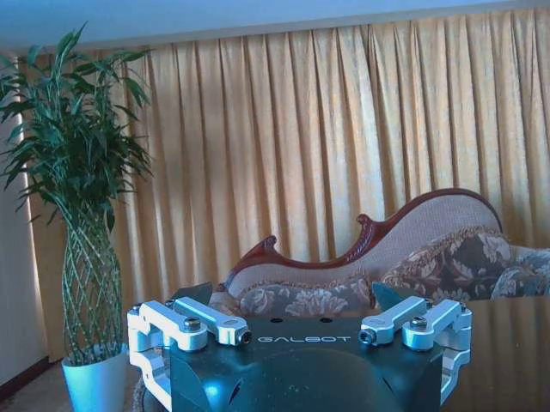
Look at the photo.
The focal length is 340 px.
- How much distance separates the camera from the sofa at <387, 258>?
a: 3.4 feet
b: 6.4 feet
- b
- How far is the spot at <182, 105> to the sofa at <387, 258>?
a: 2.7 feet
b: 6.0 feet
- b
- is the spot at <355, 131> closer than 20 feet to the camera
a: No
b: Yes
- b
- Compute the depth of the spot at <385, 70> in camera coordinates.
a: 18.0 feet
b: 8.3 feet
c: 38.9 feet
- b
